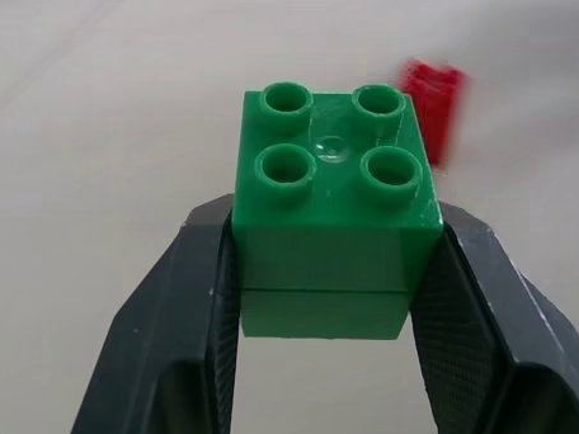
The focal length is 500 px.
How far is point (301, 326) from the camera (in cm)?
9.6
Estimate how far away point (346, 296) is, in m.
0.089
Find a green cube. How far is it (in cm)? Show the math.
Position in the image: (338, 215)
Opposite edges: (234, 208), (440, 213)
Size in pixels = √((440 - 234)² + (213 - 208)²) = 206 px
Real size ≈ 3.2 cm
Distance from the camera = focal length × real size / size in pixels = 500 × 3.2 / 206 = 7.8 cm
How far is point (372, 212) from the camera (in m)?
0.078
